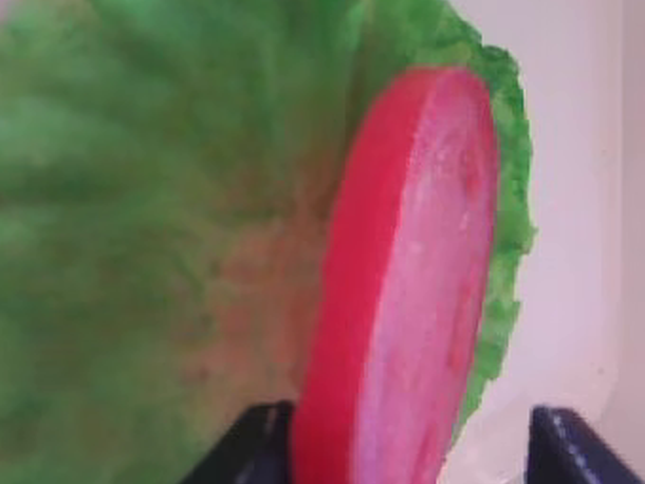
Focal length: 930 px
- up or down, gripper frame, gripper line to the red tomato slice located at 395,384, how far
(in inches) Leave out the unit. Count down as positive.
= -0.5
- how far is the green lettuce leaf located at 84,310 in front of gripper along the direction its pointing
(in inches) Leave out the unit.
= 0.9
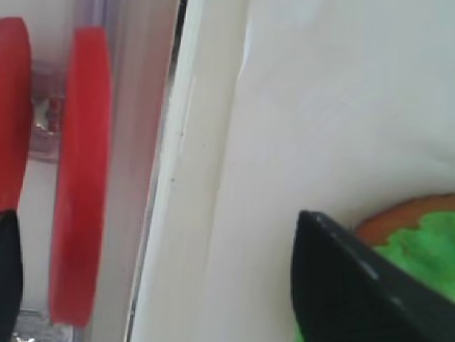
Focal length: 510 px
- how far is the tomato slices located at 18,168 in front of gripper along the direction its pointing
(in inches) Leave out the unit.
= 1.9
